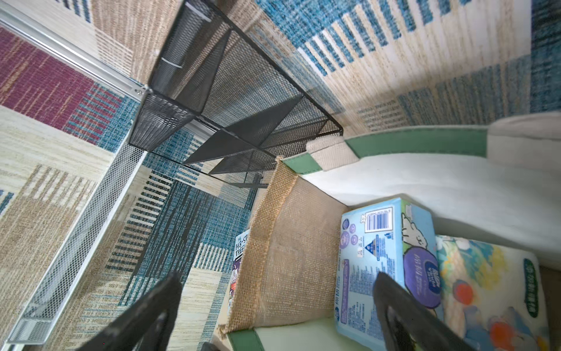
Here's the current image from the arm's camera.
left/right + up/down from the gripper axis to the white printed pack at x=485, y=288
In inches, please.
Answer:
right by 7.3 inches and down by 3.0 inches
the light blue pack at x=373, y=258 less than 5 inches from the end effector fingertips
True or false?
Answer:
false
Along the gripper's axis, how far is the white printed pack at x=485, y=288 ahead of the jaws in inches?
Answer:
2.1 inches
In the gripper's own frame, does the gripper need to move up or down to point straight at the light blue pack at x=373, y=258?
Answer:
down
